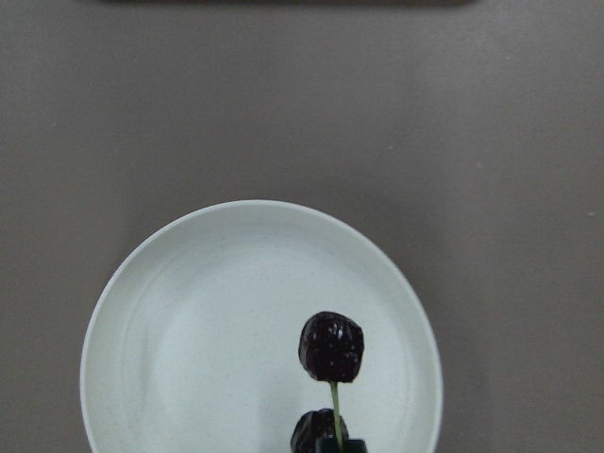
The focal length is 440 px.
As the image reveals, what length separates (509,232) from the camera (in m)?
0.255

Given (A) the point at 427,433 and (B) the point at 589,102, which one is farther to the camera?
(B) the point at 589,102

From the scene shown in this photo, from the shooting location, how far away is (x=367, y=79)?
0.273 meters

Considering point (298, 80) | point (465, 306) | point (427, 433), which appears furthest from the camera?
point (298, 80)

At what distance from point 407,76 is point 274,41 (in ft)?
0.291

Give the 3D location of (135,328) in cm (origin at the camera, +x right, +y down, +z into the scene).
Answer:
(-10.1, 6.2, 26.2)

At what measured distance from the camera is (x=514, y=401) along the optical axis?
0.246m

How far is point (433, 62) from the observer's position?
0.883 ft

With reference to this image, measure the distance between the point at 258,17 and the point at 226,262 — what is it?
0.531ft

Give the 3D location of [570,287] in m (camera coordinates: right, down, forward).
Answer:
(0.152, 0.035, 0.247)

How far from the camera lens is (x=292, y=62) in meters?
0.281

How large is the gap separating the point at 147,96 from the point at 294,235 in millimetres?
139

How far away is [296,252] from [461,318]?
0.340 feet

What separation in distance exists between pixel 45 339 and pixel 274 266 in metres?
0.159

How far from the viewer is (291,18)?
0.284m

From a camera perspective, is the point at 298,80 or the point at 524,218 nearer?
the point at 524,218

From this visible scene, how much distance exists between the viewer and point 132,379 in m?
0.260

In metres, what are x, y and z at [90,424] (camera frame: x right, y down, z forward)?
(-0.118, 0.110, 0.241)

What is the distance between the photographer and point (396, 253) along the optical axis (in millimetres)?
262

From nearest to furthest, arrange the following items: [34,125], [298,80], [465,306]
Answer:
[465,306] → [298,80] → [34,125]

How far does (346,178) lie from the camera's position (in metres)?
0.269

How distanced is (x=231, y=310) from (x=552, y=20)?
262 mm
